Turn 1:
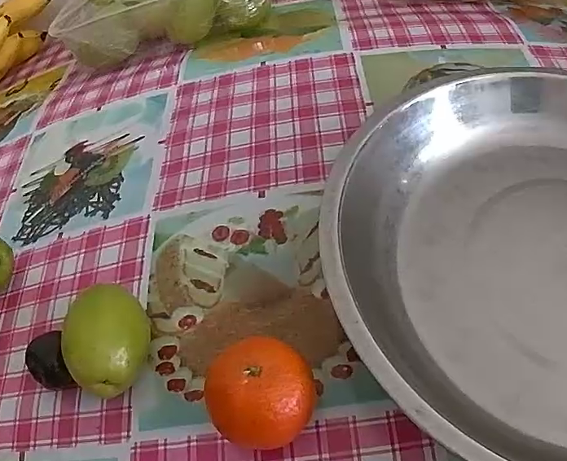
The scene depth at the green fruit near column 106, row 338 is 7in.
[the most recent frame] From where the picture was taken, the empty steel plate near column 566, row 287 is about 8in away.
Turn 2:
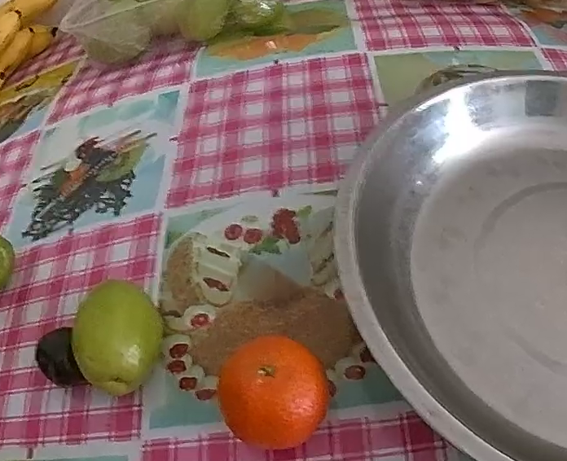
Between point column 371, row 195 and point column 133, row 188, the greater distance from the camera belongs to point column 133, row 188.
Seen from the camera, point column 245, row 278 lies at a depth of 9in.
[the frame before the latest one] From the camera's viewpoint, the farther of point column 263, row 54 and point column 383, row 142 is point column 263, row 54.
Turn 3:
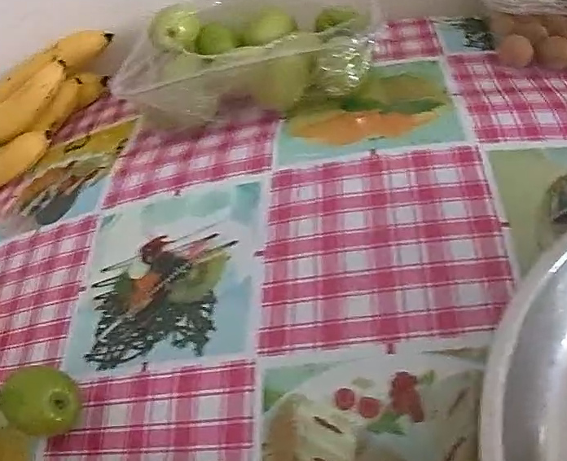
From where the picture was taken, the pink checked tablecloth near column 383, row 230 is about 10in away.
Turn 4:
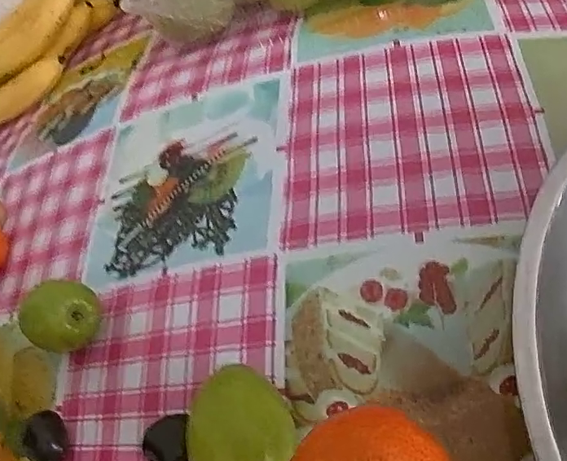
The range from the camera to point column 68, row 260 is 11in.
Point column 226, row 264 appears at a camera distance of 9in.
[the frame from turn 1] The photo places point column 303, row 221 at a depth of 10in.
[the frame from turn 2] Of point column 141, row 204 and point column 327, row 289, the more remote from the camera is point column 141, row 204.
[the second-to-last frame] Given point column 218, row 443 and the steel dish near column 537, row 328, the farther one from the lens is point column 218, row 443.
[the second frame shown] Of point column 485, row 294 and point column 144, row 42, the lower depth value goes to point column 485, row 294.
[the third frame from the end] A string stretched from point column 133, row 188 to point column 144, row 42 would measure 6in.
